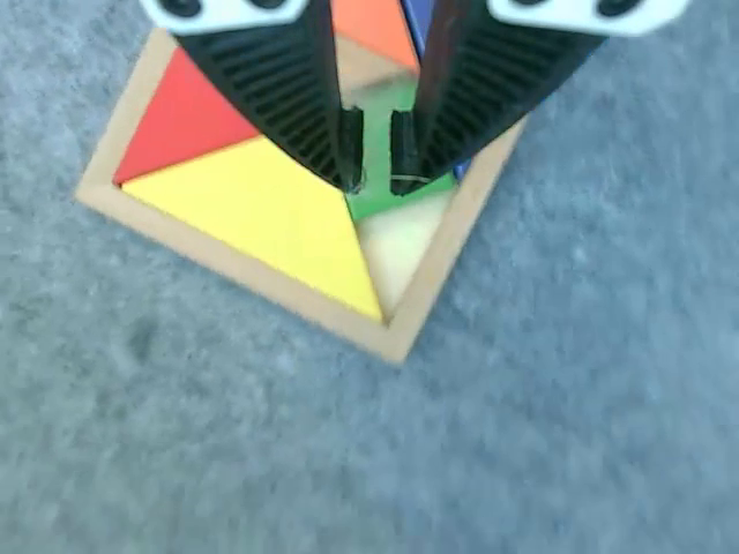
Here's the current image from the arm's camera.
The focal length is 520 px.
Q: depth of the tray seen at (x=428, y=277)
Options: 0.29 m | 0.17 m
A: 0.17 m
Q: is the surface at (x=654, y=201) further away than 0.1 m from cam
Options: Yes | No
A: Yes
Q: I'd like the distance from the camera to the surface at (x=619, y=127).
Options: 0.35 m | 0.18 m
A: 0.18 m
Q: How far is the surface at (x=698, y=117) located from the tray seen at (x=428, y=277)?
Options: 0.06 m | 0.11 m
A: 0.11 m
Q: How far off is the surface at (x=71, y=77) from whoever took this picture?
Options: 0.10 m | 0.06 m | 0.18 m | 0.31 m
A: 0.18 m
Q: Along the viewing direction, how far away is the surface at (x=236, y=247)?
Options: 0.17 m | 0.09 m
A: 0.17 m
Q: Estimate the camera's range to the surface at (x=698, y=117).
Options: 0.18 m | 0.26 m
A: 0.18 m
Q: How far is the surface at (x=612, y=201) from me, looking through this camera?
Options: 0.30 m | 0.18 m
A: 0.18 m
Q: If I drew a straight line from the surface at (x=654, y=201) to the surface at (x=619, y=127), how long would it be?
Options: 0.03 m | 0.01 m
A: 0.03 m
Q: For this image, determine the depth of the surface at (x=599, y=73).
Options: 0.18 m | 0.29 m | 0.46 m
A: 0.18 m
